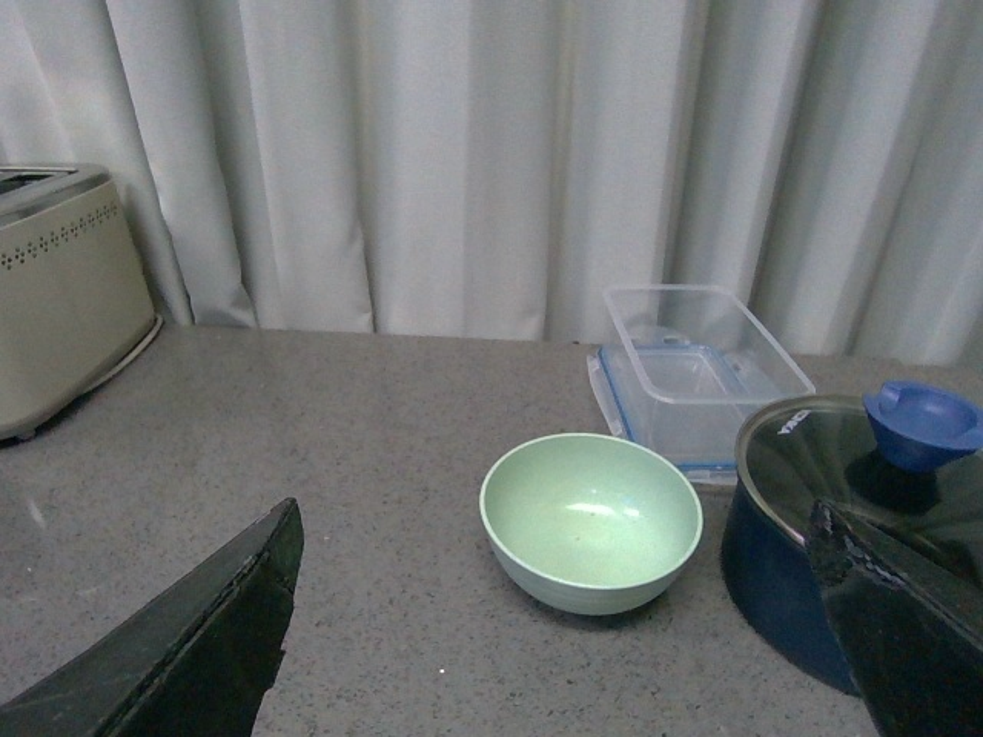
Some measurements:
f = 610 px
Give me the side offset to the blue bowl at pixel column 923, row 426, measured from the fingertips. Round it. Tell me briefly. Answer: Estimate: 0.22 m to the right.
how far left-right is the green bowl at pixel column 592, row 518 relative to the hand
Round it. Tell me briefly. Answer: Roughly 0.06 m to the right.
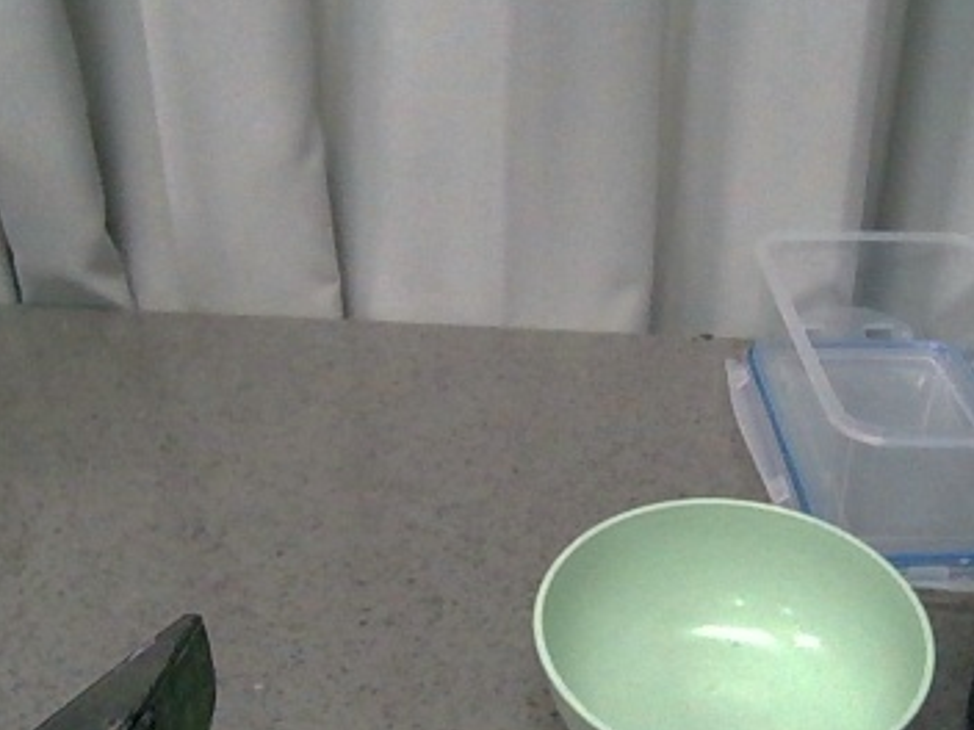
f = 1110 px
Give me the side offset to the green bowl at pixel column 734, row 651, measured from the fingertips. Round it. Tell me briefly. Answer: Estimate: 0.06 m to the right.
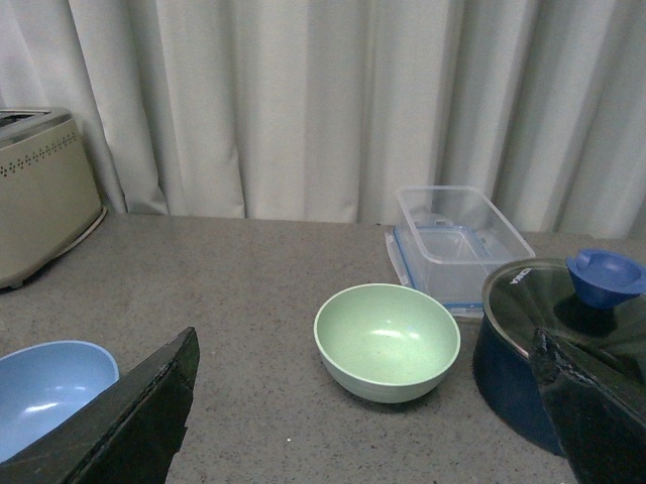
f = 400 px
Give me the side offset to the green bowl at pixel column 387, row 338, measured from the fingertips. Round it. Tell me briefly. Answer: Estimate: 0.06 m to the right.
